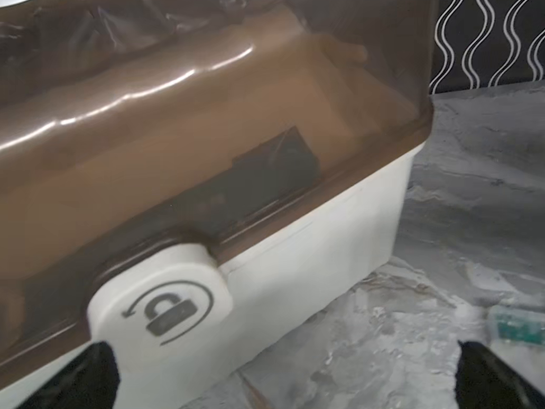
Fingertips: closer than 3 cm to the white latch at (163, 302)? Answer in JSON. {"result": false}
